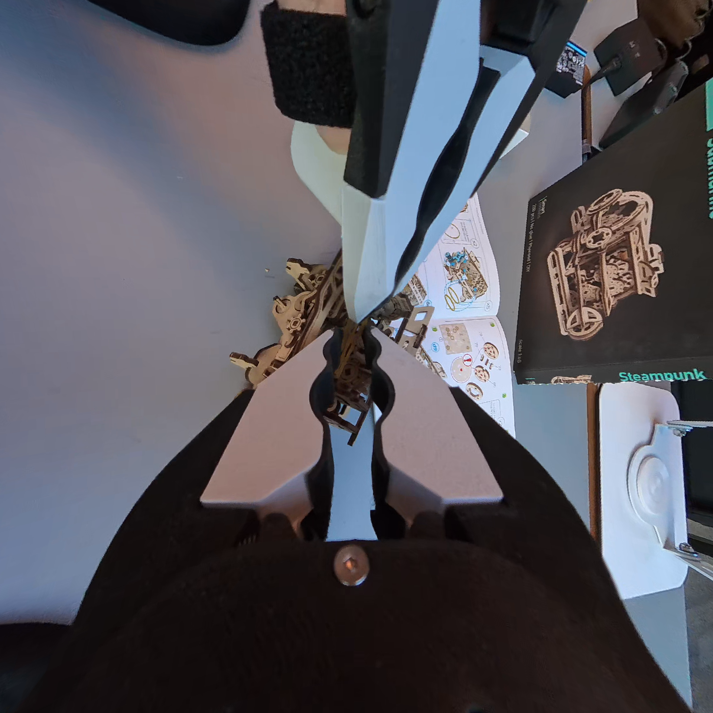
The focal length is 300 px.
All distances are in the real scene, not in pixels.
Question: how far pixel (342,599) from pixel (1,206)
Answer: About 23.8 cm

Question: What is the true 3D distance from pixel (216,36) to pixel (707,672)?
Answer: About 326.0 cm

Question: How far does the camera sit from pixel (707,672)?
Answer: About 169.8 cm

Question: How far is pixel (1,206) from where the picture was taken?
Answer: About 15.3 cm

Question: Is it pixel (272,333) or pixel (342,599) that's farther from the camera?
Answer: Pixel (272,333)

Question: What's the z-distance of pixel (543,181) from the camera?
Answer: About 33.3 cm

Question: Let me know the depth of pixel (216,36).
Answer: About 20.0 cm

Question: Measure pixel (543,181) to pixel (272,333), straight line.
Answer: About 34.6 cm

